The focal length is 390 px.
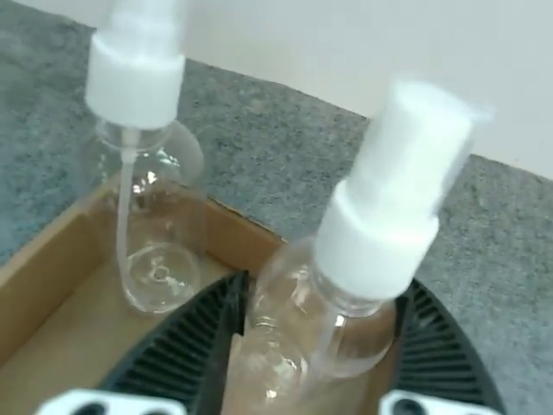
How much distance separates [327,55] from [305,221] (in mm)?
118

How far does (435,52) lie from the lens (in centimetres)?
24.2

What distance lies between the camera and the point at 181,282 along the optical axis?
0.621 feet

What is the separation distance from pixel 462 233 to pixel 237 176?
142 millimetres

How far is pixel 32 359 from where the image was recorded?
0.528 feet

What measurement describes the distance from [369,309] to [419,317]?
0.49 inches

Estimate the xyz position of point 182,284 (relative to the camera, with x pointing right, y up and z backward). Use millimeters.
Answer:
(-50, -37, -189)

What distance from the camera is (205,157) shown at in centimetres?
23.8

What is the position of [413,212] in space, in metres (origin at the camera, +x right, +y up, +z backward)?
(0.028, -0.001, -0.085)

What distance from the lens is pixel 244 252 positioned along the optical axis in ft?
0.610

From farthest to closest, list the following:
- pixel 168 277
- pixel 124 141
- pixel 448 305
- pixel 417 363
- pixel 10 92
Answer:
pixel 10 92, pixel 448 305, pixel 168 277, pixel 124 141, pixel 417 363

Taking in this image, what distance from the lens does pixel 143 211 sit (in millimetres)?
131

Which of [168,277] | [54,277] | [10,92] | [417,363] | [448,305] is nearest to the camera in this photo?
[417,363]

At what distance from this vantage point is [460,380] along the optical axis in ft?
0.264

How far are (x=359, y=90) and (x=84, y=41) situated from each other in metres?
0.199

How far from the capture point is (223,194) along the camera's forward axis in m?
0.226

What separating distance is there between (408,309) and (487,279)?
0.493 ft

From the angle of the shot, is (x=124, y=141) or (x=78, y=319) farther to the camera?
(x=78, y=319)

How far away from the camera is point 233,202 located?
22.4 cm

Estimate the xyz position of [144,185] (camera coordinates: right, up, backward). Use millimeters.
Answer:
(-44, 7, -122)

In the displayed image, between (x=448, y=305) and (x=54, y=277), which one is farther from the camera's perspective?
(x=448, y=305)

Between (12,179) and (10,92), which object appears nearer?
(12,179)
